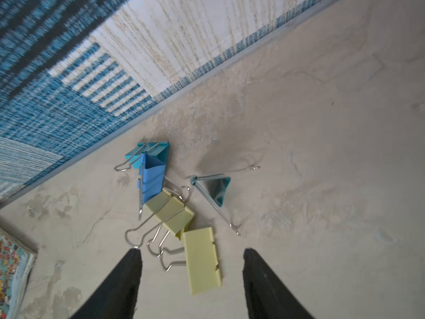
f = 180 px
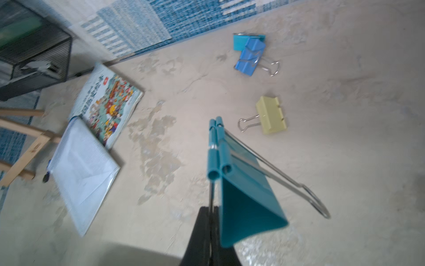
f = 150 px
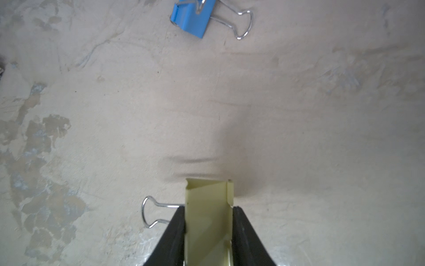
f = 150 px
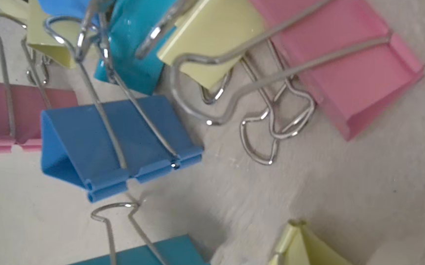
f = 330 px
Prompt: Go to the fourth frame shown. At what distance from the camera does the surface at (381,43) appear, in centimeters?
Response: 10.0

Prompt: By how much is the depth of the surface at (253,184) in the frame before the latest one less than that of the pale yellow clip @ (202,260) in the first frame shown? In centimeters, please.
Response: 4.8

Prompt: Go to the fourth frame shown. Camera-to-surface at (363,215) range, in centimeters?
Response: 11.1

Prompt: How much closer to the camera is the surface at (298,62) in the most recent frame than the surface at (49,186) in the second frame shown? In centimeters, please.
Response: 32.4

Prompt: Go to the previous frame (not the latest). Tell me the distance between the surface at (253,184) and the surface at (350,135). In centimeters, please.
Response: 8.8

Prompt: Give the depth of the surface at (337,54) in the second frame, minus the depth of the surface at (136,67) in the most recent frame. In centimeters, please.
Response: 6.3

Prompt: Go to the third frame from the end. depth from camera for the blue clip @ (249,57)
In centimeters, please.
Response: 25.0

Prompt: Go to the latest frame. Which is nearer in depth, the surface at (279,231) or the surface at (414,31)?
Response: surface at (414,31)

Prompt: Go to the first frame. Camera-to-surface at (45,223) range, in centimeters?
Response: 28.1

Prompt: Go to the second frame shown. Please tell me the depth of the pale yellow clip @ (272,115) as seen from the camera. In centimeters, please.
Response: 23.5

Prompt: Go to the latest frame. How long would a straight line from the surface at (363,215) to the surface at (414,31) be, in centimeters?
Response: 6.2

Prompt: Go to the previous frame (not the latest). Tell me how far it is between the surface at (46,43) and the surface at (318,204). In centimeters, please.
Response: 33.2

